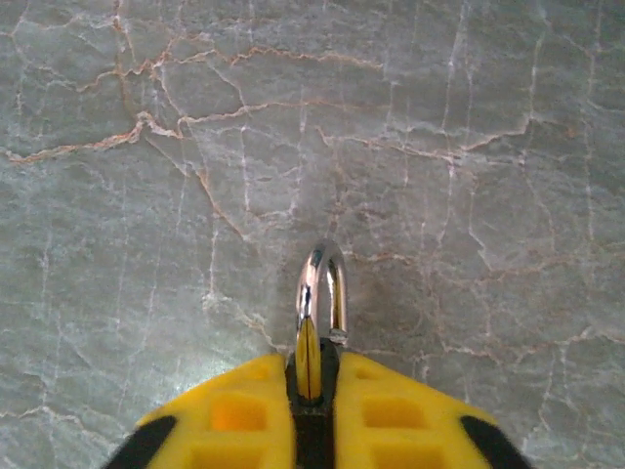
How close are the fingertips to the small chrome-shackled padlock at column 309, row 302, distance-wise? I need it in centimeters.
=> 1.8
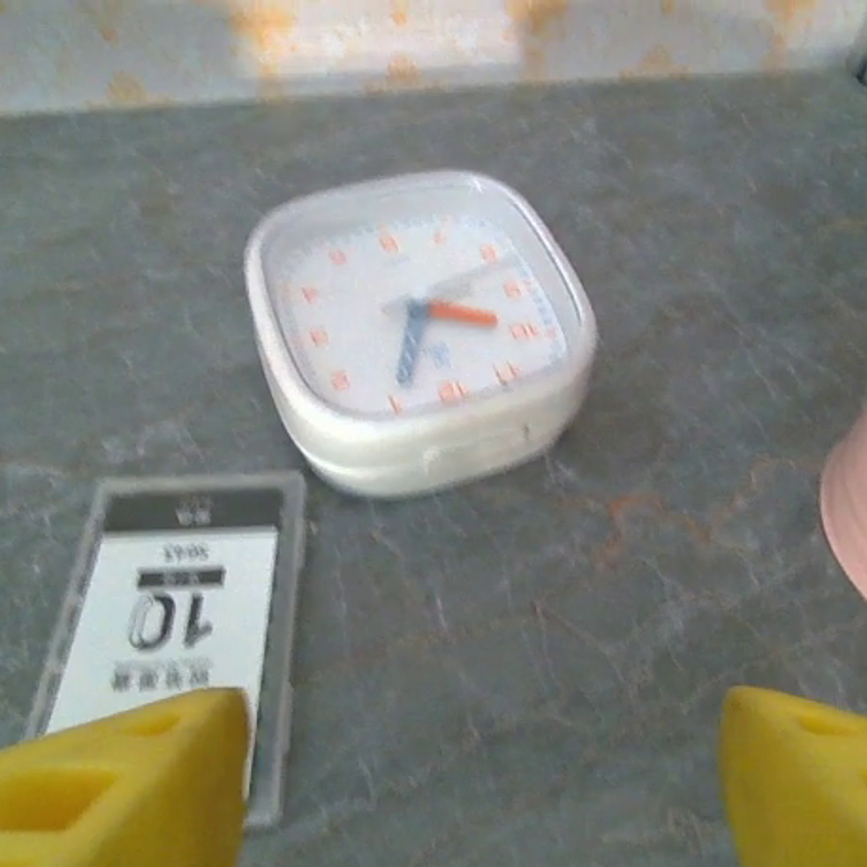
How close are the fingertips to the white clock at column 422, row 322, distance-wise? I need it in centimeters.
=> 13.8
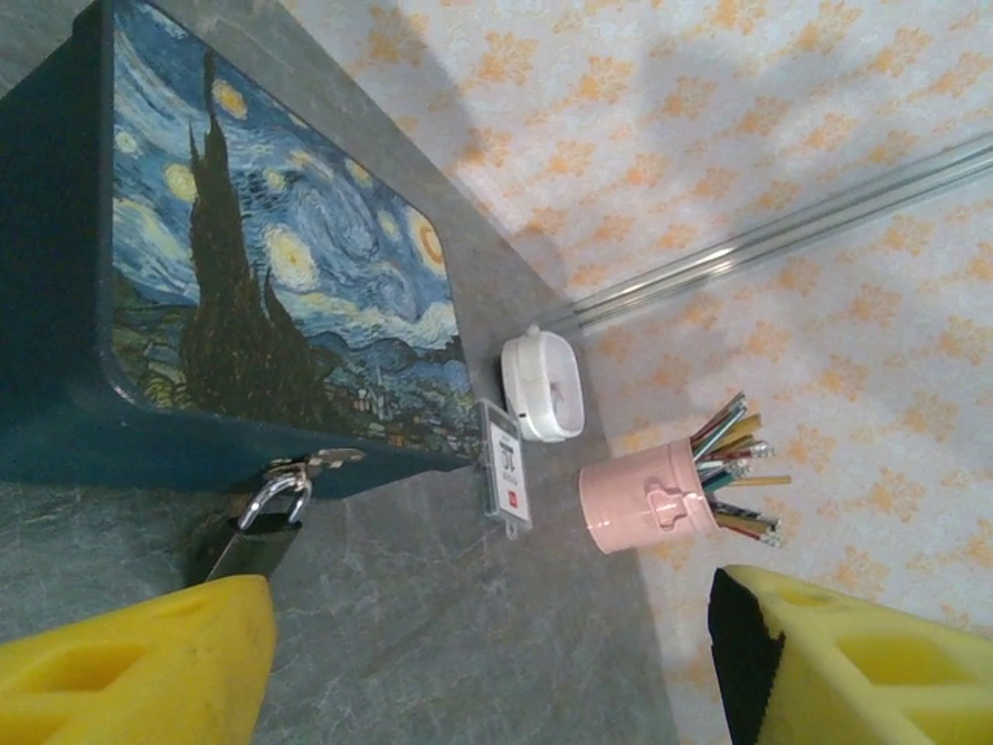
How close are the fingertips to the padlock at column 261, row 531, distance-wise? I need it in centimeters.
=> 14.0
